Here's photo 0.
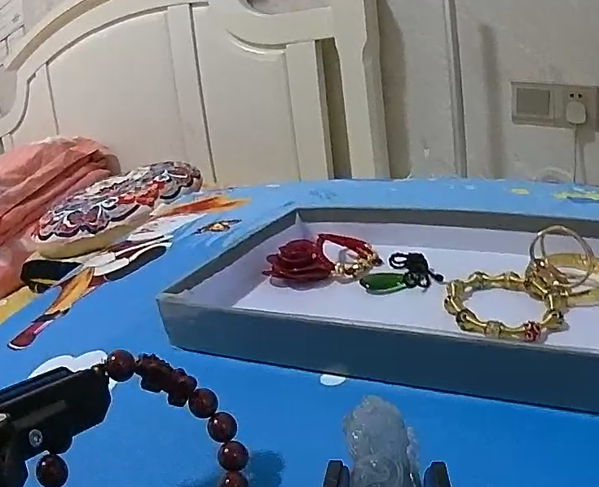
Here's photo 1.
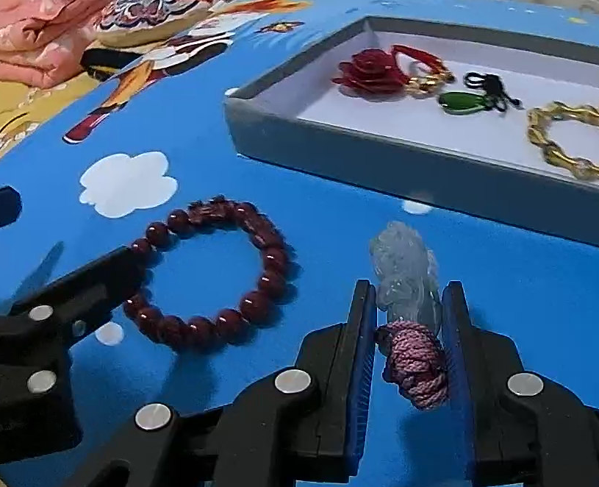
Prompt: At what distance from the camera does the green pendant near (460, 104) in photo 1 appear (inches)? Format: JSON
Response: {"value_in": 9.9}

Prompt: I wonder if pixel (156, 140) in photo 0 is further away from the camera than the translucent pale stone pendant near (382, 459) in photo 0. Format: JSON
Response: {"value": true}

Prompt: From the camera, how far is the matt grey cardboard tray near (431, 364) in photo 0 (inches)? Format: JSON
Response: {"value_in": 8.2}

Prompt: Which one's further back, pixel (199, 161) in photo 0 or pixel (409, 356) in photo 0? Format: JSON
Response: {"value": "pixel (199, 161) in photo 0"}

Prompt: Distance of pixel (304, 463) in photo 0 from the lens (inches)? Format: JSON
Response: {"value_in": 7.4}

